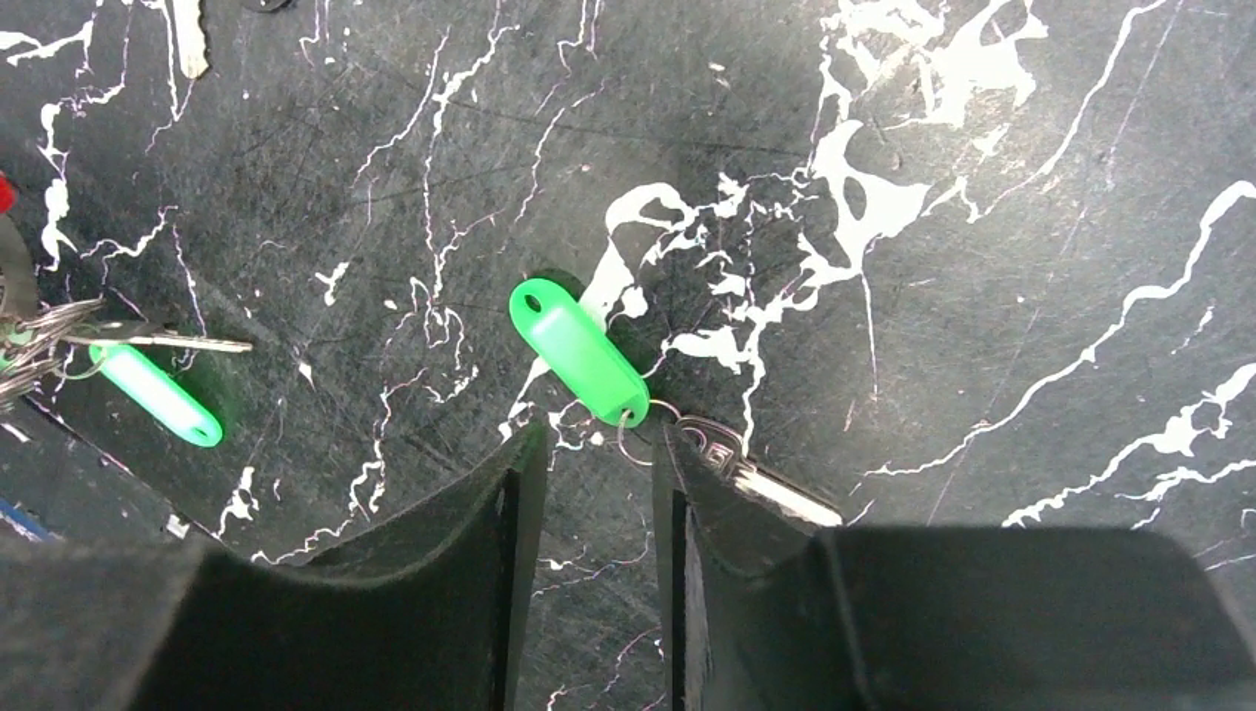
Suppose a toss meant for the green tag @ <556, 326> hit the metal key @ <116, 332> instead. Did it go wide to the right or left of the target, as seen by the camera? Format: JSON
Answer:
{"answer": "left"}
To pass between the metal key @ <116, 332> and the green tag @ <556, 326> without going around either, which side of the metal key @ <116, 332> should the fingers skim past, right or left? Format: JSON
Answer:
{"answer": "right"}
